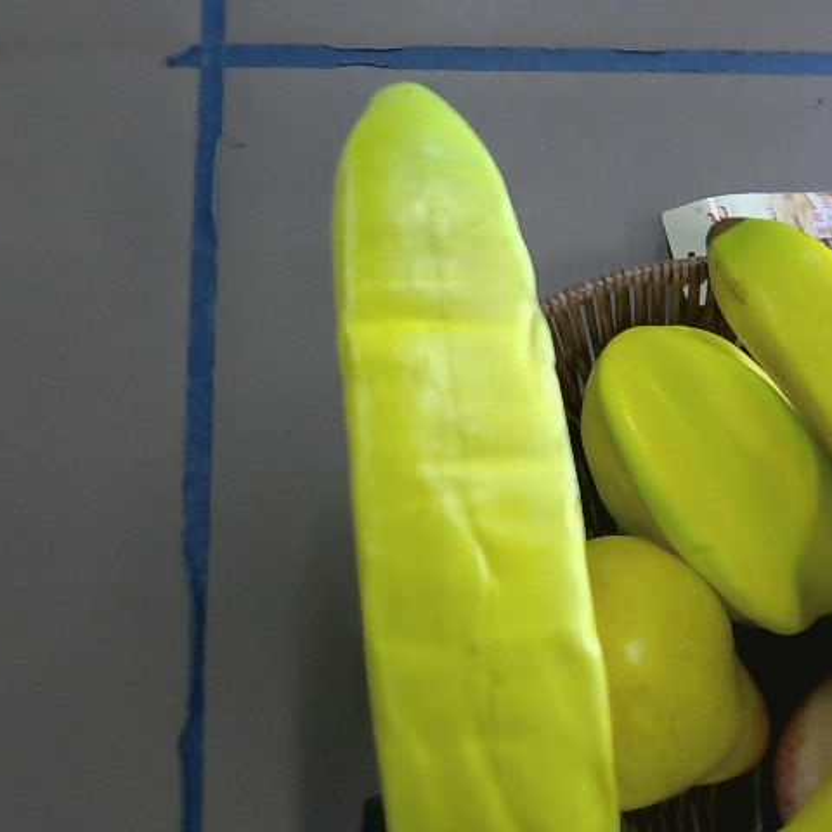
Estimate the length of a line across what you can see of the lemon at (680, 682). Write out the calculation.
Actual size ≈ 6.2 cm
Opposite edges: (664, 550), (694, 784)
Size in pixels = sqrt((694 - 664)^2 + (784 - 550)^2) = 236 px
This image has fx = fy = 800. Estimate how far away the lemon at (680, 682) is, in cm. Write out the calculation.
Depth = focal length * actual size / size in pixels = 800 * 6.2 / 236 = 21.0 cm
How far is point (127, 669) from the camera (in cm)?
28.2
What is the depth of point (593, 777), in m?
0.141
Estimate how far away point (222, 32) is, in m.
0.318
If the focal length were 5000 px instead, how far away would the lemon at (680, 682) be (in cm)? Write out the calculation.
Depth = focal length * actual size / size in pixels = 5000 * 6.2 / 236 = 131.4 cm
